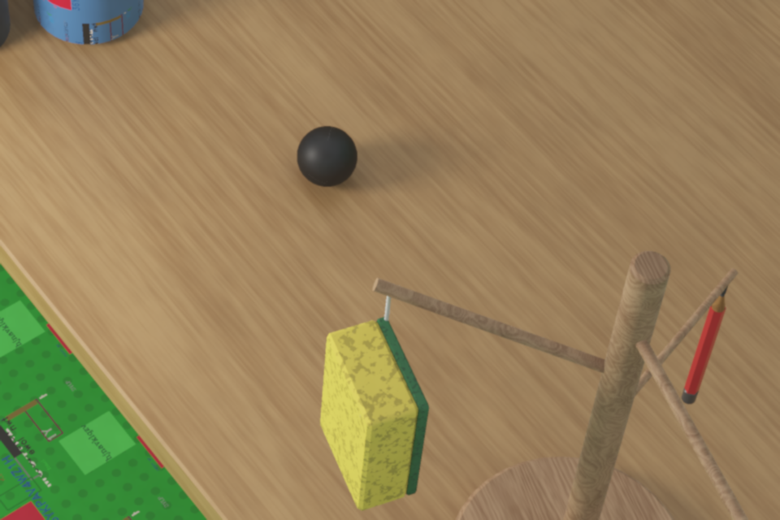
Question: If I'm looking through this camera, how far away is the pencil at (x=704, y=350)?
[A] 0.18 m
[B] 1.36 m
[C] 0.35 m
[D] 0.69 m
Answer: B

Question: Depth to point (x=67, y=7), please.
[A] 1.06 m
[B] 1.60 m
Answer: B

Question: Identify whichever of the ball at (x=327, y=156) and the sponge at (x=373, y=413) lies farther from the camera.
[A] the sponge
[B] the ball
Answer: B

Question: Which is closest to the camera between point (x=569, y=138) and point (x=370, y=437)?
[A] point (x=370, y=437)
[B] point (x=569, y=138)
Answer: A

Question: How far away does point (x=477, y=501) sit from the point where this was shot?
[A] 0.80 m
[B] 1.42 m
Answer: B

